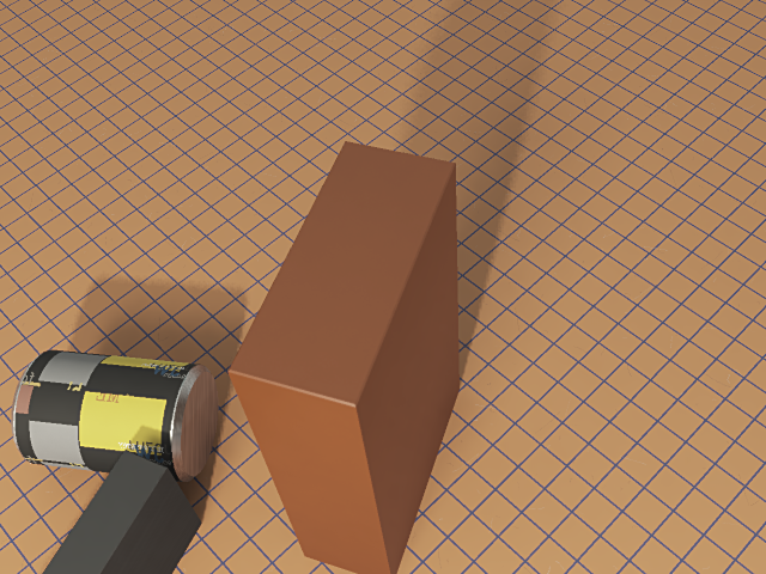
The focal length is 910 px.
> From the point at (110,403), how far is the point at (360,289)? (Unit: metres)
0.23 metres
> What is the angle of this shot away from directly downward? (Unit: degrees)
36°
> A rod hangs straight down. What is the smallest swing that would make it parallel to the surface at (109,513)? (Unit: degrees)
90°
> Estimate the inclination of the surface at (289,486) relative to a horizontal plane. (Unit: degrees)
90°
